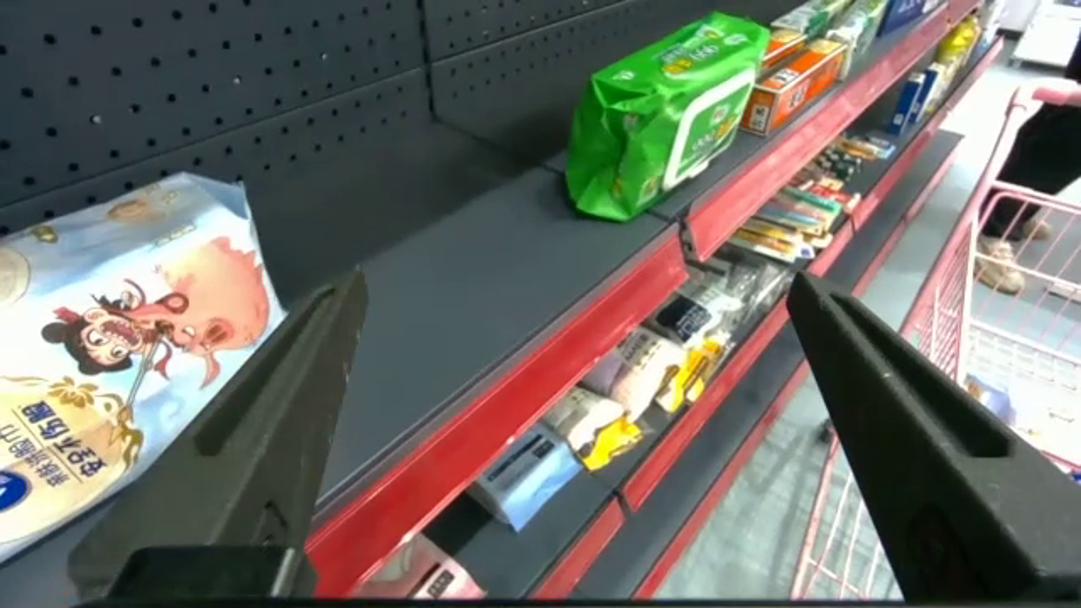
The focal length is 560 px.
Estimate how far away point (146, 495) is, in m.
0.072
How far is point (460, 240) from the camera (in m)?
0.427
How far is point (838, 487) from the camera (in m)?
1.277
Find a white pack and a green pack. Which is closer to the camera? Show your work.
White pack: pixel (117, 365), depth ≈ 24.5 cm
Green pack: pixel (666, 110), depth ≈ 38.1 cm
Comparison: 24.5 < 38.1
Closer: white pack
